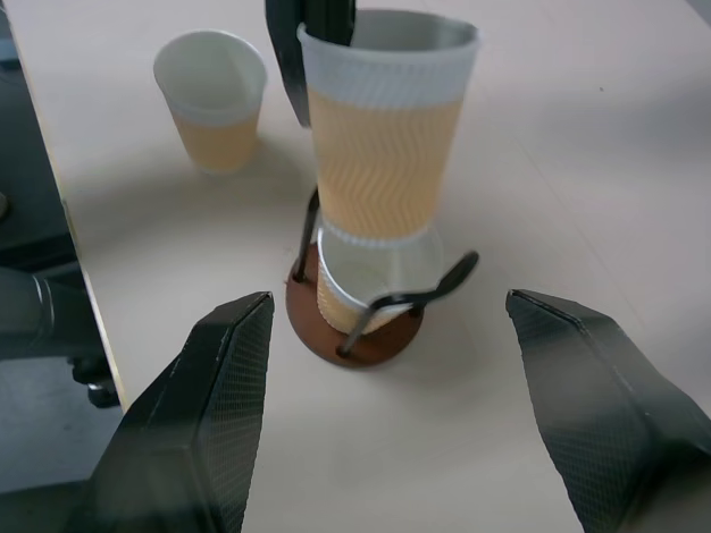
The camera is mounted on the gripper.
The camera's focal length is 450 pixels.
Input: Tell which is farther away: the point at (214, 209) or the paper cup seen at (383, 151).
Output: The point at (214, 209).
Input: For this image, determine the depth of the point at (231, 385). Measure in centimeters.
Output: Approx. 7.1cm.
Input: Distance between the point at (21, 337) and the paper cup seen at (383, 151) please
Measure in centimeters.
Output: Approx. 46.9cm.
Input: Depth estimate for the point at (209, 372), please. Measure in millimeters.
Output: Approx. 66mm.
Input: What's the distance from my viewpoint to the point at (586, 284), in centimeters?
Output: Approx. 38.1cm.
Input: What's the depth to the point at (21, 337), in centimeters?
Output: Approx. 45.0cm.
